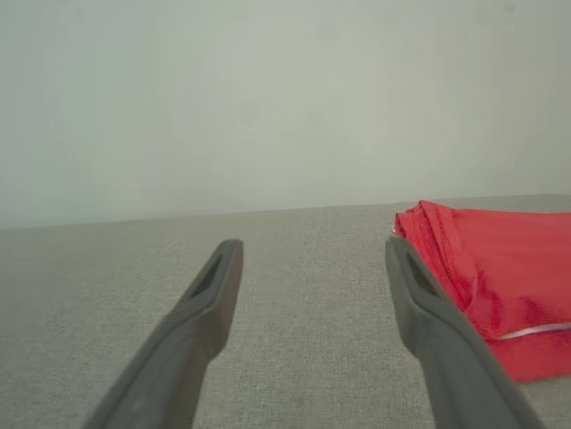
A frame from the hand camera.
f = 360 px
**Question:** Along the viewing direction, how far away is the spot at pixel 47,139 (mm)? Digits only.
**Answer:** 606

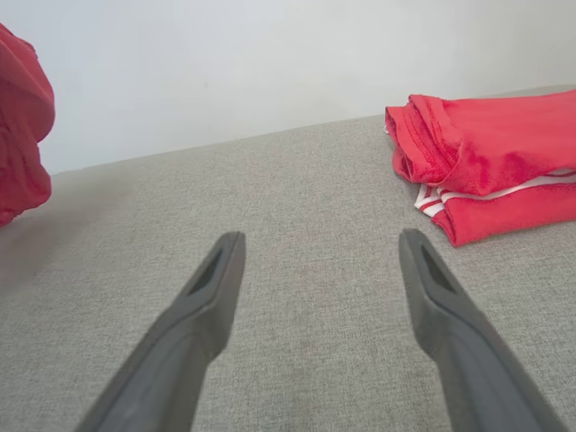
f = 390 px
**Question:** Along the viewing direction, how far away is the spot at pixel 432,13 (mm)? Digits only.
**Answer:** 509

